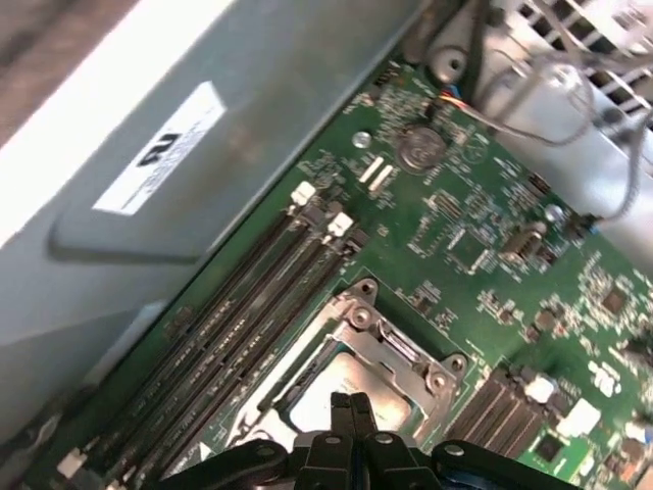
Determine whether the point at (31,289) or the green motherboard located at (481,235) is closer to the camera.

Between the green motherboard located at (481,235) and the point at (31,289), the nearer to the camera turns out to be the point at (31,289).

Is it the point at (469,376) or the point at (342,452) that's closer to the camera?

In the comparison between the point at (469,376) and the point at (342,452), the closer to the camera is the point at (342,452).

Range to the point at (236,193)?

Measured from the camera, the point at (236,193) is 0.150 m away.

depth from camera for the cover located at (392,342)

From the lens, the cover located at (392,342) is about 0.181 m away.

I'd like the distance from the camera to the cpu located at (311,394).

The camera's distance to the cpu located at (311,394) comes out to 0.175 m.

